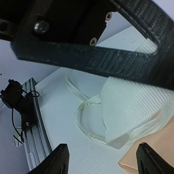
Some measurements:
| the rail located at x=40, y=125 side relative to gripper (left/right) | left |
